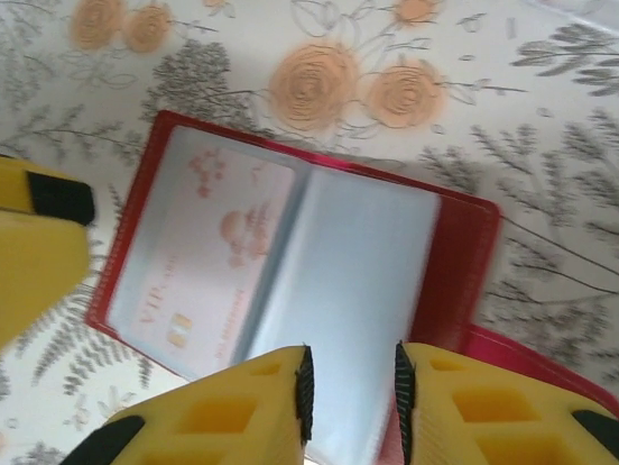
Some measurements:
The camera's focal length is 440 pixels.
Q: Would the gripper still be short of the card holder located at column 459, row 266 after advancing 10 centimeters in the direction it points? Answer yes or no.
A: No
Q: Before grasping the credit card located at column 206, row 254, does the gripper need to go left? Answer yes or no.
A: Yes
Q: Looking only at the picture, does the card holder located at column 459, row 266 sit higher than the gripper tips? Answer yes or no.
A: Yes
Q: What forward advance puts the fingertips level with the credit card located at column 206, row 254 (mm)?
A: 83 millimeters
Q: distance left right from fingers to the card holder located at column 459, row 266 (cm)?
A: Right 3.8 centimeters
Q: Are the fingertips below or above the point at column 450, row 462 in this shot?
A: Above
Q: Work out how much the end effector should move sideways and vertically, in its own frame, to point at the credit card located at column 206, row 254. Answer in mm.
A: Left 59 millimeters and down 25 millimeters
